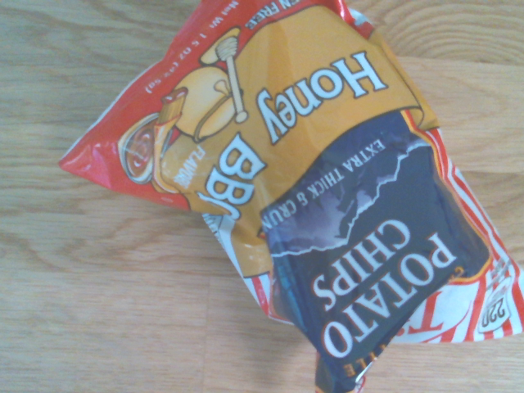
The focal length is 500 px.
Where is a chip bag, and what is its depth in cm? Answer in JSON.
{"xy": [279, 123], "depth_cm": 15.5}
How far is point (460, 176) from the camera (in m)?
0.181
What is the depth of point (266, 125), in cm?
15.5
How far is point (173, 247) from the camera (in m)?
0.207
